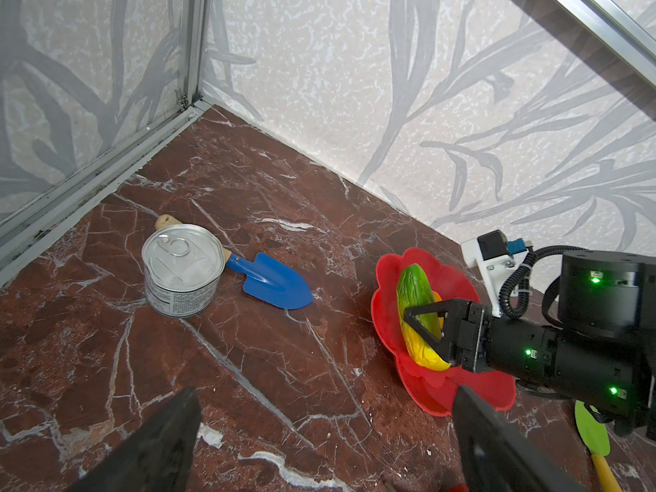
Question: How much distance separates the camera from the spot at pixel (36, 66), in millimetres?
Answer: 287 millimetres.

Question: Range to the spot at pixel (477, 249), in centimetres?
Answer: The camera is 32.6 centimetres from the spot at pixel (477, 249).

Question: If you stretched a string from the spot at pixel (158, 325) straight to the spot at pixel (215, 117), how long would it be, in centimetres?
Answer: About 37.7 centimetres, straight-line.

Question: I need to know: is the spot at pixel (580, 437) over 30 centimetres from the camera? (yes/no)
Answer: Yes

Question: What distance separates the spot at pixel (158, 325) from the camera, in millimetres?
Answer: It's about 291 millimetres away.

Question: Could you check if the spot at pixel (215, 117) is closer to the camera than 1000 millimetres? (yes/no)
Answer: Yes

